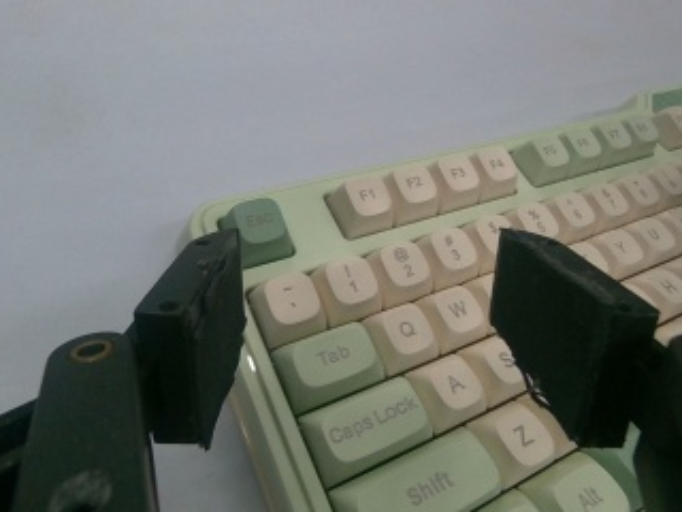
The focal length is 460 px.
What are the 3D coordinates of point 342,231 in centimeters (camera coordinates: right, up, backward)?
(0.0, 0.8, -15.5)

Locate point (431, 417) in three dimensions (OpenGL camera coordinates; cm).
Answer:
(2.4, -4.2, -12.2)

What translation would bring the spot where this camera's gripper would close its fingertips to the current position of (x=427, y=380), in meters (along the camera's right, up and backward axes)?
(0.018, -0.032, -0.014)

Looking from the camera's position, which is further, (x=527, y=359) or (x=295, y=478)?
(x=295, y=478)

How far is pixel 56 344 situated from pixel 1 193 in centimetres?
7.3

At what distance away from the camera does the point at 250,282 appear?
5.35 inches

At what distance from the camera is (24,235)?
0.535ft

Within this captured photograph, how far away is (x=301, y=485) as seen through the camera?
0.11 meters

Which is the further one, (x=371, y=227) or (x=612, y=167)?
(x=612, y=167)

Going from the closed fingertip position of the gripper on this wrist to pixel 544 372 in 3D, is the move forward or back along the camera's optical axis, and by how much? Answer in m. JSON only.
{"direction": "back", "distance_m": 0.027}

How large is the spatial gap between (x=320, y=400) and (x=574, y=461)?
0.07 m

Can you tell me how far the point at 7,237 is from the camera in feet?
0.53

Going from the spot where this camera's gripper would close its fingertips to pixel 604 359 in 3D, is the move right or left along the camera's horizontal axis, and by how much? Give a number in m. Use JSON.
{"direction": "right", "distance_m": 0.034}

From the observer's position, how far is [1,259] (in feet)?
0.51

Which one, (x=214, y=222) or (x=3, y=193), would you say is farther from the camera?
(x=3, y=193)

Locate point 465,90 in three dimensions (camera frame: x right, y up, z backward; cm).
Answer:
(7.3, 9.7, -27.6)

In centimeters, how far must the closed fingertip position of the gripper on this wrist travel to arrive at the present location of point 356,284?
2.4

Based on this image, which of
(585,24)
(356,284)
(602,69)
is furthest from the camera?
(585,24)

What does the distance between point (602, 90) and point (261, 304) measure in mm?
287

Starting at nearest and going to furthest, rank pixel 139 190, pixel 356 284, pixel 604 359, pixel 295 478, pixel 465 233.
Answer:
pixel 604 359 < pixel 295 478 < pixel 356 284 < pixel 465 233 < pixel 139 190

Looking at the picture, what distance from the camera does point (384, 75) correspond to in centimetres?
26.9

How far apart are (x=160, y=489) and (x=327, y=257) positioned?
0.267 feet

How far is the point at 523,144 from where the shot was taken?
0.20m

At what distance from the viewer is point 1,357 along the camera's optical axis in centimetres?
13.7

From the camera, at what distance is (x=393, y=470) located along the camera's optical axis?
0.364 ft

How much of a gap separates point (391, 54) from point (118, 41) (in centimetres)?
15.6

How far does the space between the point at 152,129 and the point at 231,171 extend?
0.145 feet
